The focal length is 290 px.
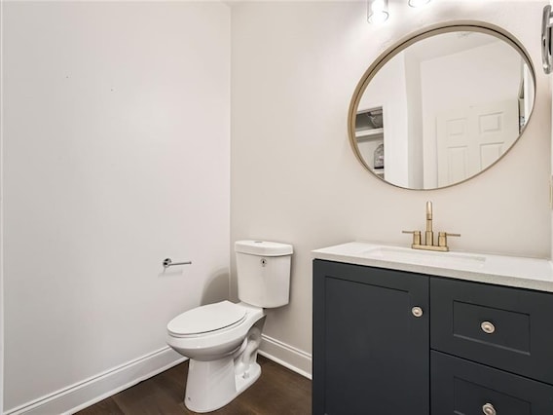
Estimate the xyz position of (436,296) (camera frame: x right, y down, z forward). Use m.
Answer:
(0.53, 0.30, 0.99)

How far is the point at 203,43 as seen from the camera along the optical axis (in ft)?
6.94

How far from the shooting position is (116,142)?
64.7 inches

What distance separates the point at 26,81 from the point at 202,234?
1277mm

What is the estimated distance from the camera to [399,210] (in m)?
1.50

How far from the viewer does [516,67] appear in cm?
123

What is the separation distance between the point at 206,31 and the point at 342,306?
2.10 meters

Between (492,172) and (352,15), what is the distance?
3.71ft

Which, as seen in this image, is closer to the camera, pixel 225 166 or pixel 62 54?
pixel 62 54

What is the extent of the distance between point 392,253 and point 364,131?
0.68 metres

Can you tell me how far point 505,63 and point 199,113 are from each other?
1.74 metres

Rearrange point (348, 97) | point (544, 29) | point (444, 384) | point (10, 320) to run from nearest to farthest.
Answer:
point (544, 29)
point (444, 384)
point (10, 320)
point (348, 97)

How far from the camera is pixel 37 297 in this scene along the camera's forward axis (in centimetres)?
136

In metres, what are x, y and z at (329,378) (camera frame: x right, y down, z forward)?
(0.22, 0.73, 1.25)

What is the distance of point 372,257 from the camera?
1159mm

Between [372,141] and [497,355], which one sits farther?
[372,141]

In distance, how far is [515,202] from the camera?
1218 millimetres

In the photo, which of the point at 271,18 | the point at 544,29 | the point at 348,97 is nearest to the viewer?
the point at 544,29

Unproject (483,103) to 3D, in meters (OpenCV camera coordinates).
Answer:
(0.91, -0.46, 1.30)

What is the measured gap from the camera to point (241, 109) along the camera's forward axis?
2.23m

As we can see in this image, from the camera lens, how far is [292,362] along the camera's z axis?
1898mm

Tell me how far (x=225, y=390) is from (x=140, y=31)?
7.05 feet

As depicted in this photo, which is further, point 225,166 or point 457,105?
point 225,166
